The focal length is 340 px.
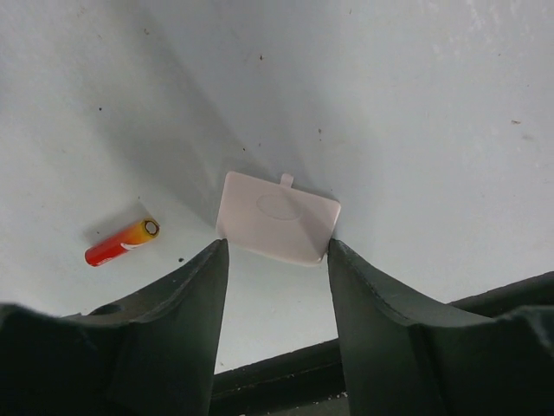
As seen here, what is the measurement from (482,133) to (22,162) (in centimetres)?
19.7

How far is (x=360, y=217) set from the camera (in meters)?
0.142

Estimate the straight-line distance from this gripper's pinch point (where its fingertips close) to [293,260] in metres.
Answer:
0.013

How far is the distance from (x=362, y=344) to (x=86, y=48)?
0.141m

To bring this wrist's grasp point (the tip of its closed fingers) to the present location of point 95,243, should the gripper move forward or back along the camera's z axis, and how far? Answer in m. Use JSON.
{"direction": "forward", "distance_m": 0.026}

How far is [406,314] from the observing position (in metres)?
0.073

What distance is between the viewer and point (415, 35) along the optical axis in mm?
107

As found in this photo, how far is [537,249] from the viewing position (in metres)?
0.136

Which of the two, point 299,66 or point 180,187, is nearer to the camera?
point 299,66

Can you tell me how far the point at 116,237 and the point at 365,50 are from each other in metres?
0.136

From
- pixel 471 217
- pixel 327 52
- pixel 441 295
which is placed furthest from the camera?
pixel 441 295

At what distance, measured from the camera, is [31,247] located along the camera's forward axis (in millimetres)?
185

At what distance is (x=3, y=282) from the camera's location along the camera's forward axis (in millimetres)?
205

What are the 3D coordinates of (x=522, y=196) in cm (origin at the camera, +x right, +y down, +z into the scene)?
(9.1, -0.5, 12.6)

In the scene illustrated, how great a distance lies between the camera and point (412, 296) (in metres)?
0.087

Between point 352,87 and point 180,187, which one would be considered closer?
point 352,87

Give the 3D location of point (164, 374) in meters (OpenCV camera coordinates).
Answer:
(-0.024, 0.033, 0.068)

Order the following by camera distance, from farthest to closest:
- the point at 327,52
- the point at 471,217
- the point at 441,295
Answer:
the point at 441,295 > the point at 471,217 > the point at 327,52

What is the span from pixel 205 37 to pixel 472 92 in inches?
3.67

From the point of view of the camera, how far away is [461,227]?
0.137m

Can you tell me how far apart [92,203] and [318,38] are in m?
0.128

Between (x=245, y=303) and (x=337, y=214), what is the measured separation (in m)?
0.073

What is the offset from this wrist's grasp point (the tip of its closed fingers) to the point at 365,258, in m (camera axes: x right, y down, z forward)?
(0.039, 0.005, 0.002)

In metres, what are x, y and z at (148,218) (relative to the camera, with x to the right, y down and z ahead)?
(-0.062, 0.004, 0.159)

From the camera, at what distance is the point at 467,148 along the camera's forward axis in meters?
0.121

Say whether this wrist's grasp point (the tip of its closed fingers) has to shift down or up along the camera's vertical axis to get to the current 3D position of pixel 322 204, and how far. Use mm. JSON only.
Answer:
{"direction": "up", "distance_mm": 19}

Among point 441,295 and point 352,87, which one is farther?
point 441,295
